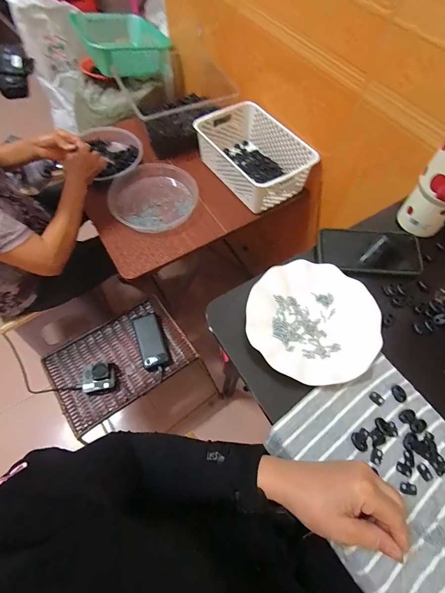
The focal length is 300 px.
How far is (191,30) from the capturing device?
1051 mm

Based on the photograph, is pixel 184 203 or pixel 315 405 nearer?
pixel 315 405

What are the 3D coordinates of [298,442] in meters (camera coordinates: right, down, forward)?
(0.093, 0.178, 0.370)

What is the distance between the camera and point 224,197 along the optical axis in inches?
34.83

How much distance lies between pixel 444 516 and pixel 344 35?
794mm

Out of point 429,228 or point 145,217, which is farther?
point 145,217

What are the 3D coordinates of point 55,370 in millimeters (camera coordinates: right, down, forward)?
(-462, 206, 839)

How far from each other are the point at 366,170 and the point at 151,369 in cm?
72.4

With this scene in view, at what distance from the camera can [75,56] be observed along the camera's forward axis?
1259mm

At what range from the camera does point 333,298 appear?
46.2 cm

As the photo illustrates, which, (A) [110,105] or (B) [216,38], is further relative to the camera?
(A) [110,105]

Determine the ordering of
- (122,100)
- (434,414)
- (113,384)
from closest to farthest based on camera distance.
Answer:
(434,414) < (113,384) < (122,100)

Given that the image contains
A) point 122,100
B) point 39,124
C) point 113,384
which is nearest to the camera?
point 113,384

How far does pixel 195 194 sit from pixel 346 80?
42.7 centimetres

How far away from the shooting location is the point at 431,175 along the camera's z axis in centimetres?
45.3

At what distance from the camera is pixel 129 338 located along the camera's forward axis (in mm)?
884

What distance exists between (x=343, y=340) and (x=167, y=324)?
0.575 meters

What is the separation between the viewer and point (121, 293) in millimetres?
1343

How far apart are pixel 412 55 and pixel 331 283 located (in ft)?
1.366

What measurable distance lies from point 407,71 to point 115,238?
702 millimetres

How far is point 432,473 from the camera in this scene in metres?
0.356

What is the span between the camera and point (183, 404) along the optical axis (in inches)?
42.40

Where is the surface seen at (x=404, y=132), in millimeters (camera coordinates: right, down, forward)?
(351, -317, 585)
